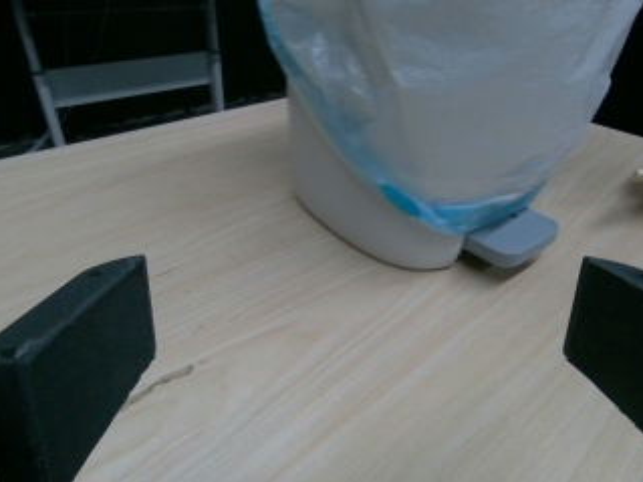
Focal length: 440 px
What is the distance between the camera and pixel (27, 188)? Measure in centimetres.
37.4 cm
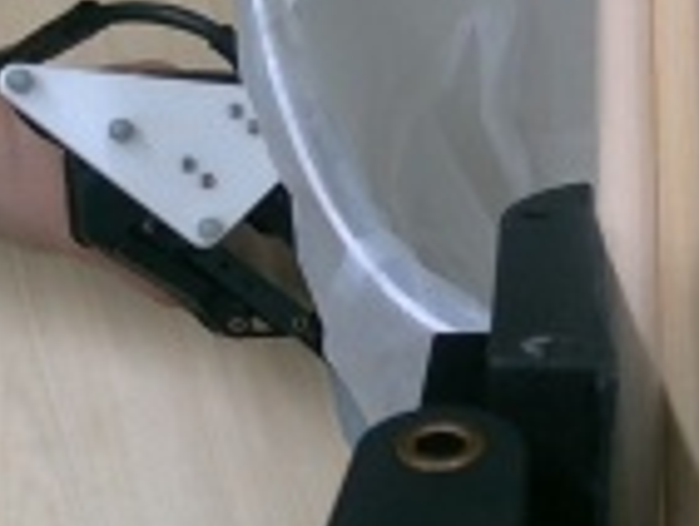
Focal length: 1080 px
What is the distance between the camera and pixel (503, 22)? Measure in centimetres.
32.5 cm
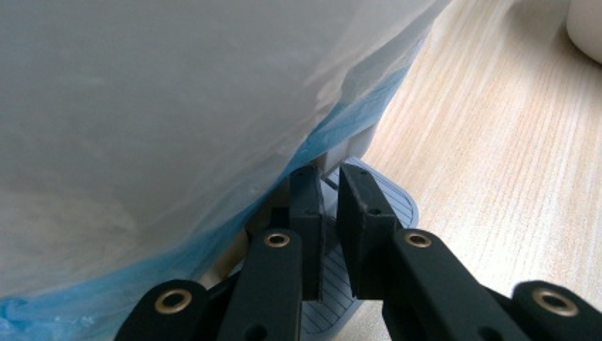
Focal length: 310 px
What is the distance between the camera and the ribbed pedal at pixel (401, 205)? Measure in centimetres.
12.5 cm
